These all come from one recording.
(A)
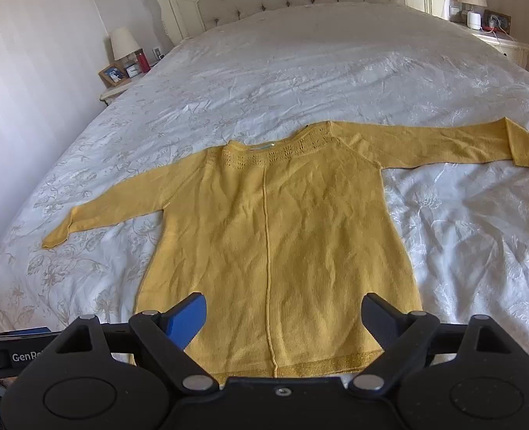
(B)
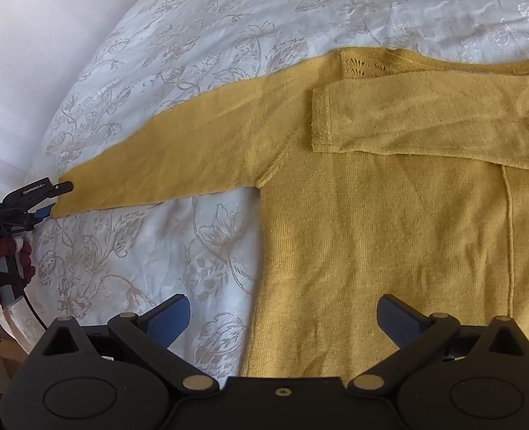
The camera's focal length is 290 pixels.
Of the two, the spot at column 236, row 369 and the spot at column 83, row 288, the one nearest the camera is the spot at column 236, row 369.
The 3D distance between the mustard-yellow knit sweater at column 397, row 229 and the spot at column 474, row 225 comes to 2.3 in.
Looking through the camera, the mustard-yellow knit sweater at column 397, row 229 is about 7.5 in away.
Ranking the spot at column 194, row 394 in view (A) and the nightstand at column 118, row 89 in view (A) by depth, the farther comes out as the nightstand at column 118, row 89 in view (A).
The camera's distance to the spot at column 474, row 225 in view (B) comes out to 6.4 in.
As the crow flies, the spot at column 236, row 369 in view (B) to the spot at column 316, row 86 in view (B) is 10.5 in.
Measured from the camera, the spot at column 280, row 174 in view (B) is 9.8 in away.
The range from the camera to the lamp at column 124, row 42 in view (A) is 63.0 in.
